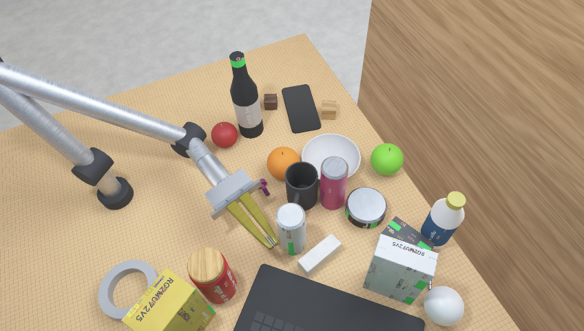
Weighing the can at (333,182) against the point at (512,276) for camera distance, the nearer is the can at (333,182).
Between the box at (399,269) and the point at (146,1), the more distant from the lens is the point at (146,1).
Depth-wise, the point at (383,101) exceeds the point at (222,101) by 13.2 in.
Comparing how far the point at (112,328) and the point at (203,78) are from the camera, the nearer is the point at (112,328).
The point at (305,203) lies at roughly 32.1 in from the camera.
